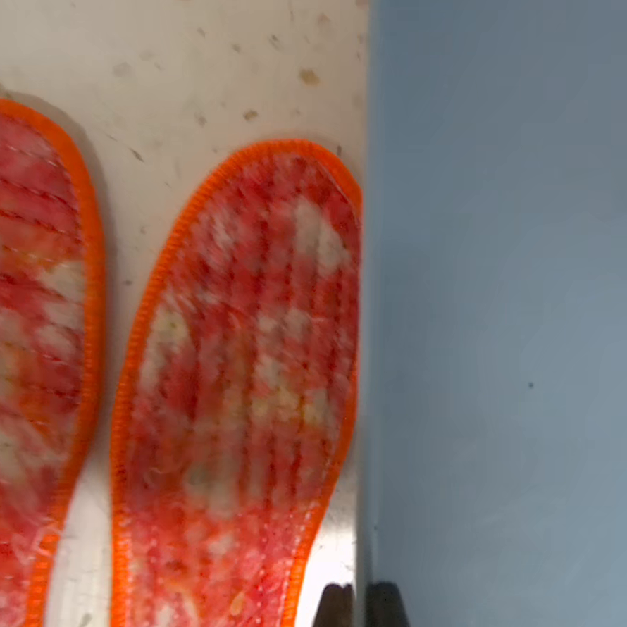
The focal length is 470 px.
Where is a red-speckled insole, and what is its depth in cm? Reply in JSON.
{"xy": [233, 408], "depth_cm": 15.1}
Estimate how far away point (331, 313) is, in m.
0.157
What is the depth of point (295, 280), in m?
0.155
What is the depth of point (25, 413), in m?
0.133
